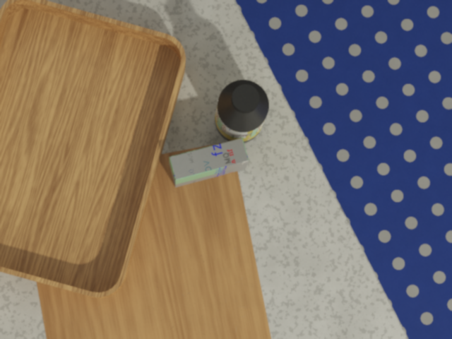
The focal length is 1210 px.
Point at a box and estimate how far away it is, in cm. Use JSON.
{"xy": [208, 162], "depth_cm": 137.3}
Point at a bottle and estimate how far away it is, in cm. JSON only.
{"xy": [241, 110], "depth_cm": 131.4}
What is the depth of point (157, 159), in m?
1.396
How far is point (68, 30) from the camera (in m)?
1.454
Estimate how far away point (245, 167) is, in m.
1.424
